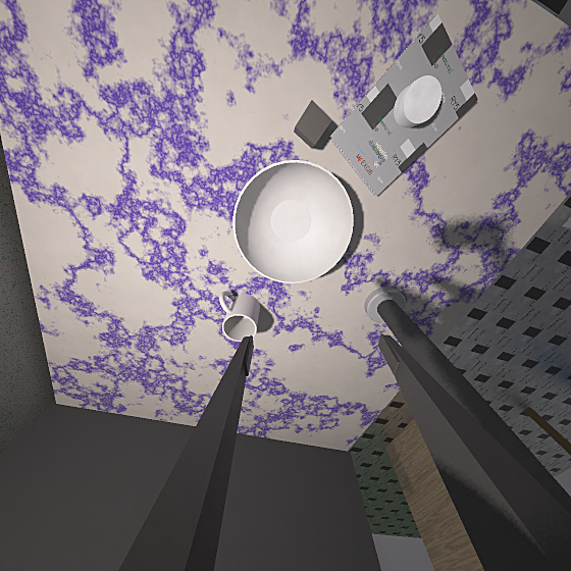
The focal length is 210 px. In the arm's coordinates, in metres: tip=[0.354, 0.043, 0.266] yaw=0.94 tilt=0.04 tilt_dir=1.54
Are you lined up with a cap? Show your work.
Cap: at (417, 102)
Going straight down, the gripper lands at: (288, 222)
Error right in the image ~ 0.186 m
Error up in the image ~ 0.168 m
Image right, in the arm's axes = (cos(yaw), sin(yaw)) = (cos(0.94), sin(0.94)) = (0.590, 0.808)
Image up, in the arm's axes = (-sin(yaw), cos(yaw)) = (-0.808, 0.590)
Move = error right * image right + error up * image up = 0.186 * (0.590, 0.808) + 0.168 * (-0.808, 0.590) = (-0.026, 0.249) m
Goal = tip + move = (0.354, 0.043) + (-0.026, 0.249) = (0.328, 0.292) m
Length of the move = sqrt((-0.026)**2 + 0.249**2) = 0.250 m
Lined up (within 0.02 m)? 0.250 >= 0.02, so no
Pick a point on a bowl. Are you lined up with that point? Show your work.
Bowl: at (293, 221)
Going straight down, the gripper lands at: (288, 222)
Error right in the image ~ 0.009 m
Error up in the image ~ 0.000 m
Image right, in the arm's axes = (cos(yaw), sin(yaw)) = (cos(0.94), sin(0.94)) = (0.590, 0.808)
Image up, in the arm's axes = (-sin(yaw), cos(yaw)) = (-0.808, 0.590)
Move = error right * image right + error up * image up = 0.009 * (0.590, 0.808) + 0.000 * (-0.808, 0.590) = (0.005, 0.007) m
Goal = tip + move = (0.354, 0.043) + (0.005, 0.007) = (0.359, 0.050) m
Length of the move = sqrt(0.005**2 + 0.007**2) = 0.009 m
Lined up (within 0.02 m)? 0.009 < 0.02, so yes
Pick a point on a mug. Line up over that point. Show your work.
Mug: at (240, 323)
Going straight down, the gripper lands at: (288, 222)
Error right in the image ~ -0.118 m
Error up in the image ~ -0.222 m
Image right, in the arm's axes = (cos(yaw), sin(yaw)) = (cos(0.94), sin(0.94)) = (0.590, 0.808)
Image up, in the arm's axes = (-sin(yaw), cos(yaw)) = (-0.808, 0.590)
Move = error right * image right + error up * image up = -0.118 * (0.590, 0.808) + (-0.222) * (-0.808, 0.590) = (0.110, -0.226) m
Goal = tip + move = (0.354, 0.043) + (0.110, -0.226) = (0.464, -0.183) m
Length of the move = sqrt(0.110**2 + (-0.226)**2) = 0.251 m
Lined up before moving (within 0.02 m)? 0.251 >= 0.02, so no
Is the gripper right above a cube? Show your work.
Cube: at (312, 124)
Going straight down, the gripper lands at: (288, 222)
Error right in the image ~ 0.036 m
Error up in the image ~ 0.145 m
Image right, in the arm's axes = (cos(yaw), sin(yaw)) = (cos(0.94), sin(0.94)) = (0.590, 0.808)
Image up, in the arm's axes = (-sin(yaw), cos(yaw)) = (-0.808, 0.590)
Move = error right * image right + error up * image up = 0.036 * (0.590, 0.808) + 0.145 * (-0.808, 0.590) = (-0.096, 0.115) m
Goal = tip + move = (0.354, 0.043) + (-0.096, 0.115) = (0.258, 0.158) m
Length of the move = sqrt((-0.096)**2 + 0.115**2) = 0.150 m
Lined up (within 0.02 m)? 0.150 >= 0.02, so no
